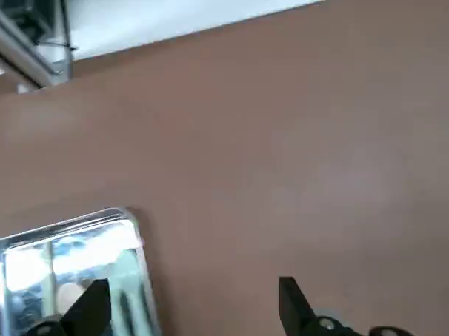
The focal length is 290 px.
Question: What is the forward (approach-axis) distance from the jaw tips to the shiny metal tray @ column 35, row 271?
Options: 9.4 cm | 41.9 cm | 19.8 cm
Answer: 19.8 cm

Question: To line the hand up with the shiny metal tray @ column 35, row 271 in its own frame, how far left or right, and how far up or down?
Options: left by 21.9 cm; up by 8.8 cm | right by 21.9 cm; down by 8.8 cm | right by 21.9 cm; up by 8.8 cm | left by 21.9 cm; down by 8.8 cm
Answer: left by 21.9 cm; down by 8.8 cm

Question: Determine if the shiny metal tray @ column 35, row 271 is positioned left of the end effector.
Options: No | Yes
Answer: Yes

